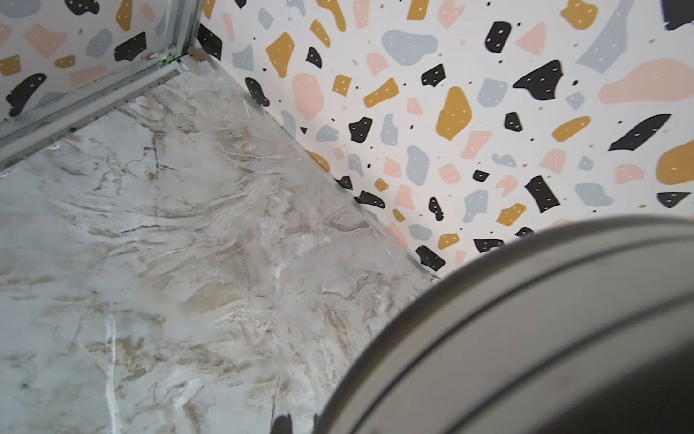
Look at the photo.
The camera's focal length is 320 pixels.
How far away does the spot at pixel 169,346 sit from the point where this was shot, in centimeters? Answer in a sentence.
The spot at pixel 169,346 has a depth from the camera of 27.5 centimetres.

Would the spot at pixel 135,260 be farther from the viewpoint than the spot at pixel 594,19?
Nope.

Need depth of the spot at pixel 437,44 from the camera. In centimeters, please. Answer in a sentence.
The spot at pixel 437,44 appears at a camera distance of 41.0 centimetres.

